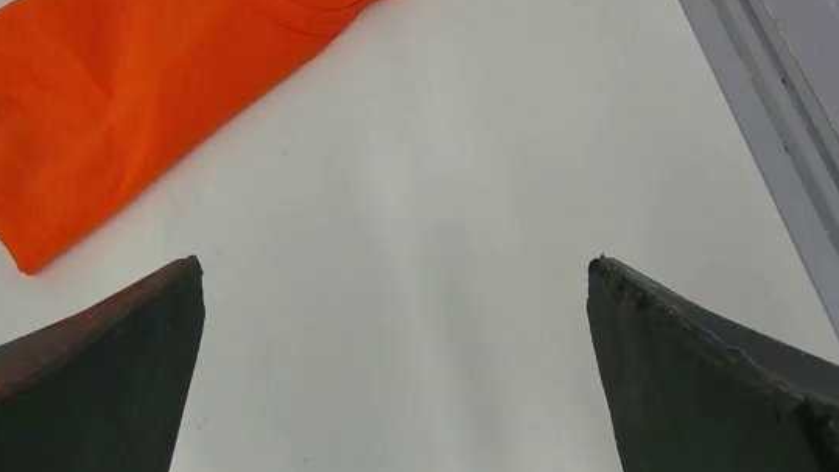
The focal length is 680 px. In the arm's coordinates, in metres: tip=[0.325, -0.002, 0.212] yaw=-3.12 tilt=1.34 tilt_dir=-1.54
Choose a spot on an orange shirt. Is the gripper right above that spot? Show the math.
Orange shirt: at (94, 80)
Going straight down, the gripper lands at: (414, 408)
Gap right in the image ≈ -0.187 m
Gap up in the image ≈ 0.186 m
Image right, in the arm's axes = (cos(yaw), sin(yaw)) = (cos(-3.12), sin(-3.12)) = (-1.000, -0.022)
Image up, in the arm's axes = (-sin(yaw), cos(yaw)) = (0.022, -1.000)
Move = gap right * image right + gap up * image up = -0.187 * (-1.000, -0.022) + 0.186 * (0.022, -1.000) = (0.191, -0.182) m
Goal = tip + move = (0.325, -0.002) + (0.191, -0.182) = (0.516, -0.184) m
Length of the move = sqrt(0.191^2 + (-0.182)^2) = 0.264 m
Lined up (within 0.02 m)? 0.264 >= 0.02, so no
